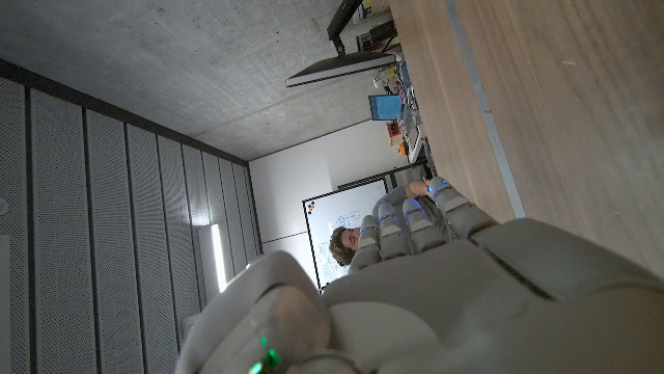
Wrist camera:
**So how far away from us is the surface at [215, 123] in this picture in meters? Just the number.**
1.9

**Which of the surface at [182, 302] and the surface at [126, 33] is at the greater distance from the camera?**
surface at [182, 302]

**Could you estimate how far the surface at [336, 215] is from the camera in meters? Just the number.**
2.2

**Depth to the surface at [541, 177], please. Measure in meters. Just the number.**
0.2

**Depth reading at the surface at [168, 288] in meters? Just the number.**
1.6

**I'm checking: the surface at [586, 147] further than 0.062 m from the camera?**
yes

